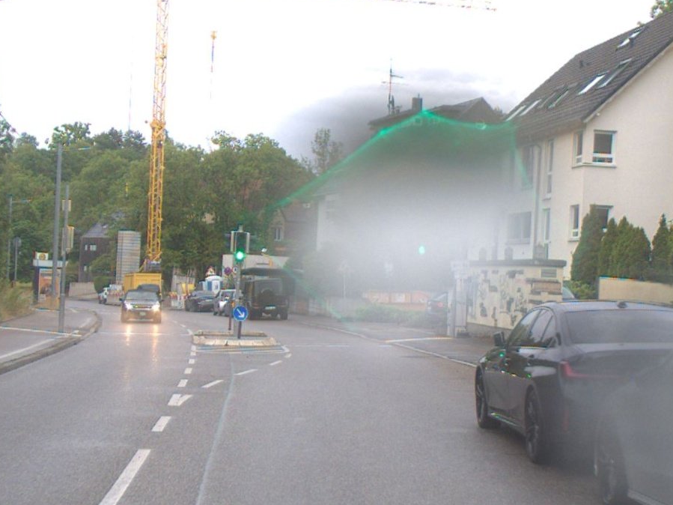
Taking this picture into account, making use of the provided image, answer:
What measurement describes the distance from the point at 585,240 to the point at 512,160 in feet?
34.3

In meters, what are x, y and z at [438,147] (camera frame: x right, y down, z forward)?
(5.96, -5.87, 71.48)

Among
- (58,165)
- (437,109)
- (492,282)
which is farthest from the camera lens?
(437,109)

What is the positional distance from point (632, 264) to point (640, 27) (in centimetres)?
1781

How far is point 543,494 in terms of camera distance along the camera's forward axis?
9.30m

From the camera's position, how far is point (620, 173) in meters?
47.8

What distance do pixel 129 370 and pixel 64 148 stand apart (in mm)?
48154

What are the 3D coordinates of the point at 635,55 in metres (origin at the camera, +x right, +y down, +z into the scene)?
(12.27, -7.72, 50.38)

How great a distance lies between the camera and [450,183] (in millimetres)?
72878

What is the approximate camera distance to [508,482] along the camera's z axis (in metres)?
9.76

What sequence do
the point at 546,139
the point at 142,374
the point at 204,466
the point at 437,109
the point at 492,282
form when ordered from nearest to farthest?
the point at 204,466 → the point at 142,374 → the point at 492,282 → the point at 546,139 → the point at 437,109

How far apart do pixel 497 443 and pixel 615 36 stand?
162 feet

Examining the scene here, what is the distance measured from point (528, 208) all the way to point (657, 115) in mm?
7753

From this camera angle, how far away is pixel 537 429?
11367 millimetres

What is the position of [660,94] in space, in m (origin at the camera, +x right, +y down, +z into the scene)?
(12.70, -5.89, 48.07)

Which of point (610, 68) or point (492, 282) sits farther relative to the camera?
point (610, 68)

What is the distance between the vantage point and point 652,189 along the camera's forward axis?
1890 inches

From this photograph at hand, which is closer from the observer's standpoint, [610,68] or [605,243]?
[605,243]

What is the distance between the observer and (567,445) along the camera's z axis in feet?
35.1

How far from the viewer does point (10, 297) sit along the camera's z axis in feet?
151

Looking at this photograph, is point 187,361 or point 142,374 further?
point 187,361

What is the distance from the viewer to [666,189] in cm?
4814

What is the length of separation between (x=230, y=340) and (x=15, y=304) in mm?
15666
